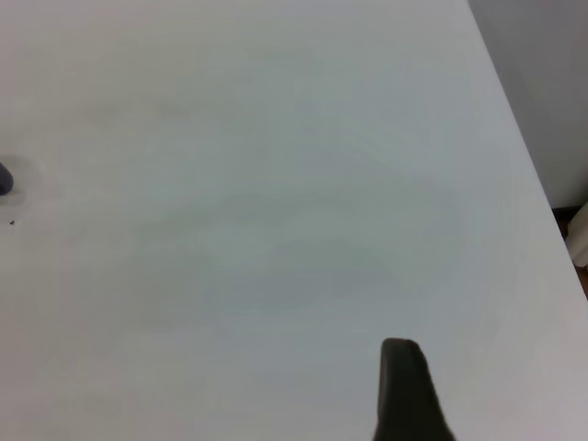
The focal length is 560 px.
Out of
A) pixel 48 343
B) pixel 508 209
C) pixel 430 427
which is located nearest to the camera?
pixel 430 427

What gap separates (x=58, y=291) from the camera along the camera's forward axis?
1.640ft

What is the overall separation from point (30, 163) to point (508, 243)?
47.2cm

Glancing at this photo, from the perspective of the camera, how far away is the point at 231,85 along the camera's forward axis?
0.614 m

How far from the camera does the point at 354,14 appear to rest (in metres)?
0.668

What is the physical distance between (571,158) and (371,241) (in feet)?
3.312

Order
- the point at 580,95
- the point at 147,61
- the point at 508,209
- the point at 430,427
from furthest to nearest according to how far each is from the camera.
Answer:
the point at 580,95 > the point at 147,61 > the point at 508,209 > the point at 430,427

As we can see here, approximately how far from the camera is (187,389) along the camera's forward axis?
0.461 meters

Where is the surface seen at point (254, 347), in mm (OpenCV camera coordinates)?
(-30, 105, 478)

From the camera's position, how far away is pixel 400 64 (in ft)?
2.071

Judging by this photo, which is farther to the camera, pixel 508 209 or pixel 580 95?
pixel 580 95

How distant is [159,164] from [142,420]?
24.6cm

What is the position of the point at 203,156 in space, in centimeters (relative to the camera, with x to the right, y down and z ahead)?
(-8.7, -7.0, 57.0)

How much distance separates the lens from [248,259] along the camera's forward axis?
0.517m

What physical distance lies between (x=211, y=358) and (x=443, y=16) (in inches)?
18.81

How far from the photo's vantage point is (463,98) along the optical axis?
60.9cm

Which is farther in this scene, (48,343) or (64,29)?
(64,29)

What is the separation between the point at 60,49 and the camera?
25.01 inches

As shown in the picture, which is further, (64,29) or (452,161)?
(64,29)

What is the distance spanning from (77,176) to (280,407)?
0.981 feet

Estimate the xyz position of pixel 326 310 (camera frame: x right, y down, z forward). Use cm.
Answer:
(3.3, 7.5, 49.5)

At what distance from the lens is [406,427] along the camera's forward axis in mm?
89

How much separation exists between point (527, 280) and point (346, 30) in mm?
346
